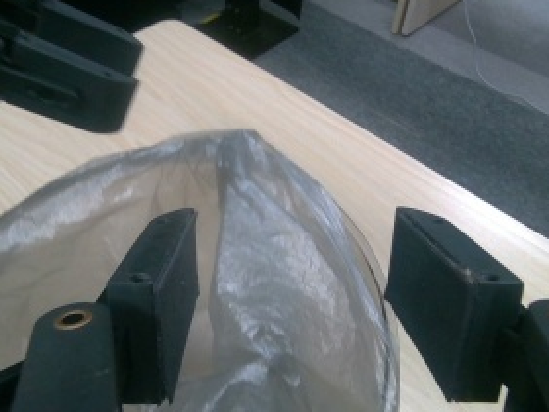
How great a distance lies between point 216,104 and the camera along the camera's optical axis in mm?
454

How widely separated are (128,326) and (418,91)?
152.8 cm

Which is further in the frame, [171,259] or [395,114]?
[395,114]

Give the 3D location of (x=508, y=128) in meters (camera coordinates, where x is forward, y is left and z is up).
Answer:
(1.347, -0.723, 0.240)

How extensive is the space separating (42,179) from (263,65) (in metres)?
1.256

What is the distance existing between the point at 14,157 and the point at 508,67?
1.620 meters

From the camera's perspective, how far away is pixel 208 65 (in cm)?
49.5

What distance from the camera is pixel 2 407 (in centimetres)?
6.0

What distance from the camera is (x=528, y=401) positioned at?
0.206 feet

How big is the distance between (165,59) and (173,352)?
0.481 meters

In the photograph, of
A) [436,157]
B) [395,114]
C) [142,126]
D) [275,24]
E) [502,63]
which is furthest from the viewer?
[275,24]

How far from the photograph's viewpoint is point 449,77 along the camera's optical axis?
4.910 ft

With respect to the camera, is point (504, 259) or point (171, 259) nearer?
point (171, 259)

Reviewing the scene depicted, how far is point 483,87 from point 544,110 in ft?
0.650

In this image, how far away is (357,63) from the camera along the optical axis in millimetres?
1542

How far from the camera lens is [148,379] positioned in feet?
0.236

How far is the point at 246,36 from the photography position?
5.327 feet

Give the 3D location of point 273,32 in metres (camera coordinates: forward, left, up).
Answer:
(1.640, 0.006, 0.667)

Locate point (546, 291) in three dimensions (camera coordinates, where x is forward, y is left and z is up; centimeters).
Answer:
(32.9, -20.5, -6.5)

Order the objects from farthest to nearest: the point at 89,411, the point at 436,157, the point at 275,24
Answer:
1. the point at 275,24
2. the point at 436,157
3. the point at 89,411

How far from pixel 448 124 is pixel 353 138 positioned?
3.476 ft

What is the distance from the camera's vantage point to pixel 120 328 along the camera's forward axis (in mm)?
70
